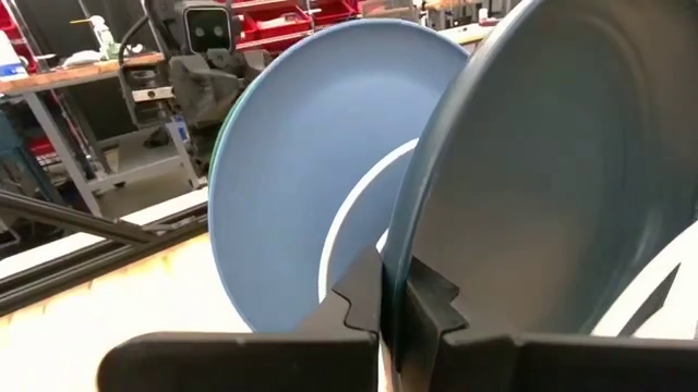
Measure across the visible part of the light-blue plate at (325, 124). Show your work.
True size: about 21.7 cm
Opposite edges: (240, 312), (381, 19)
Size in pixels = sqrt((381 - 240)^2 + (312 - 19)^2) = 325 px
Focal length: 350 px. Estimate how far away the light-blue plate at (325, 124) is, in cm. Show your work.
Distance from the camera = focal length * true size / size in pixels = 350 * 21.7 / 325 = 23.4 cm
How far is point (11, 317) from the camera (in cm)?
42.7
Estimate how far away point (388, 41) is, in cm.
24.7
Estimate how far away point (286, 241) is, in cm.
22.8
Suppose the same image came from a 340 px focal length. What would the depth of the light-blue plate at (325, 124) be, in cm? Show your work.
Distance from the camera = focal length * true size / size in pixels = 340 * 21.7 / 325 = 22.7 cm
